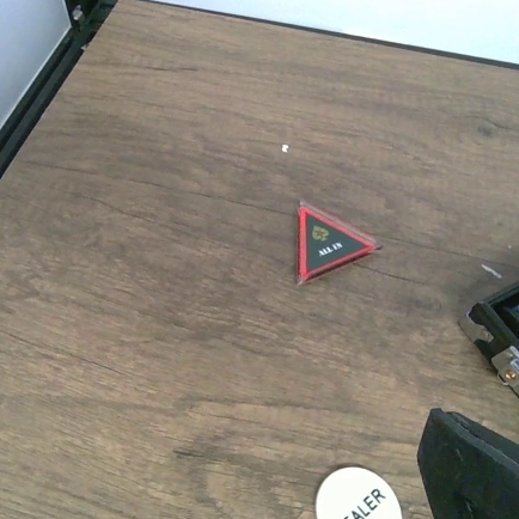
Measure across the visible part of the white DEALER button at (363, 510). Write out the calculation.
Physical span ≈ 4.7 cm
Edges: (316, 510), (400, 510)
Span in pixels = 400 - 316 = 84 px
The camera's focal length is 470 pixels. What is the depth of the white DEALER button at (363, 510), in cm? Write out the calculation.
Depth = focal length · physical span / span in pixels = 470 · 4.7 / 84 = 26.3 cm
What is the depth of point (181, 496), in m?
0.265
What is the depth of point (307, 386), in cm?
29.5
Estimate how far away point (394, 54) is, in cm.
45.2
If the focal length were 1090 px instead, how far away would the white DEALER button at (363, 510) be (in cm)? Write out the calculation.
Depth = focal length · physical span / span in pixels = 1090 · 4.7 / 84 = 61.0 cm
